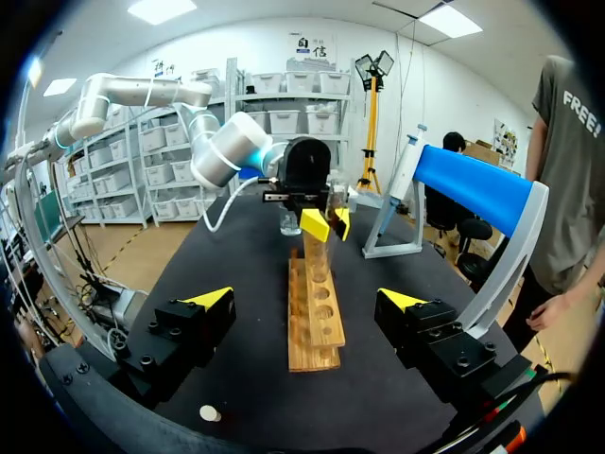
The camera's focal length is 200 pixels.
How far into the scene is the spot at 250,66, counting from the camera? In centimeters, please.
approx. 179.1cm

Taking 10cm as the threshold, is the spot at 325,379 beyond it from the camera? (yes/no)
yes

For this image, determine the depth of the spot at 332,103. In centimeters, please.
approx. 157.3cm

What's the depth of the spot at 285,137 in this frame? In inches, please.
approx. 70.3in

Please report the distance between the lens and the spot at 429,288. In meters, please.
approx. 0.341m

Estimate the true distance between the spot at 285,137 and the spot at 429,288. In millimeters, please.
approx. 1784mm

